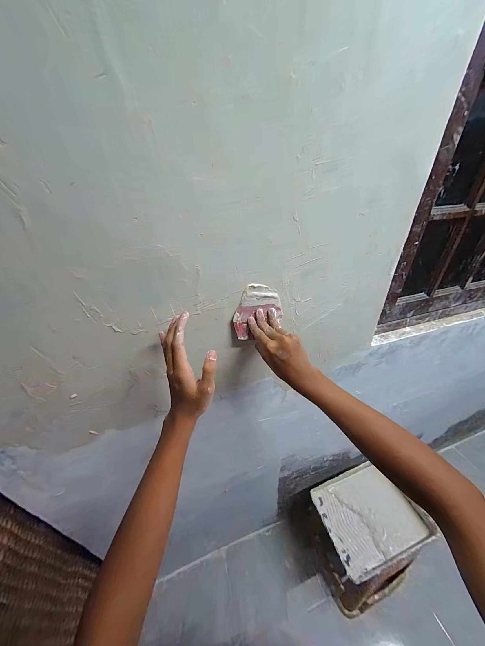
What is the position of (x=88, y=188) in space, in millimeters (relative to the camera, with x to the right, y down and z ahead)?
(-184, -161, 271)

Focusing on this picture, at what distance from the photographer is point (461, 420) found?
4.420ft

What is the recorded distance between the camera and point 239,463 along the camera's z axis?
1206 millimetres

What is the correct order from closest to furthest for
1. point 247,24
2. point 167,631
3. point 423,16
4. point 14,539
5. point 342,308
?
1. point 247,24
2. point 423,16
3. point 342,308
4. point 14,539
5. point 167,631

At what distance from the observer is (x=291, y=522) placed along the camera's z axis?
1136 mm

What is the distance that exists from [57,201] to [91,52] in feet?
0.481

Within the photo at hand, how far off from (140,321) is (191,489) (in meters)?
1.119

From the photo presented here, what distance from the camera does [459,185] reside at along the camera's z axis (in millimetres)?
521

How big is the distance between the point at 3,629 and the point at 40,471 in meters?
0.415

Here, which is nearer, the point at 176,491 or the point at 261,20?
the point at 261,20

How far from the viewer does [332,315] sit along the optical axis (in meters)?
0.514

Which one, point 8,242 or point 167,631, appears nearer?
point 8,242

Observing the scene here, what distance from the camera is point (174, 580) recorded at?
3.245ft

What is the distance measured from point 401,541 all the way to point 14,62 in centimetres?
137.2

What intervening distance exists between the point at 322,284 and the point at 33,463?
0.706 m

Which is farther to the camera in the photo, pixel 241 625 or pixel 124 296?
pixel 241 625

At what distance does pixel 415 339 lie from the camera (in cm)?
66.5

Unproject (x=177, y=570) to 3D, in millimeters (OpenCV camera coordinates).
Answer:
(-290, 1107, 1010)

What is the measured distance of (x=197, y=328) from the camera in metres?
0.429

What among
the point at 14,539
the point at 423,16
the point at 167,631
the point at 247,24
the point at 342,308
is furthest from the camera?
the point at 167,631

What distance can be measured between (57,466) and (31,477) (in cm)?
5.3

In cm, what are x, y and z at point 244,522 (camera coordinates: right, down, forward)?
(0.8, 100.6, 113.9)

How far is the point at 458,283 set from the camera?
25.96 inches
